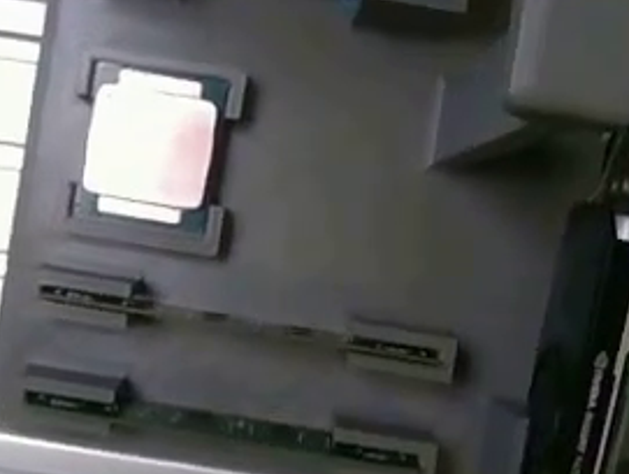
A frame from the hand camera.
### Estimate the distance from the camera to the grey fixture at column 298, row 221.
12.8 inches

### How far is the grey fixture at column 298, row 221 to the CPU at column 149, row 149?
2.3 inches

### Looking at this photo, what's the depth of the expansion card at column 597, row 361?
10.1 inches

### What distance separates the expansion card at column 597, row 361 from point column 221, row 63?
6.4 inches

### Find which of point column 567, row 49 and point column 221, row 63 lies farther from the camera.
point column 221, row 63

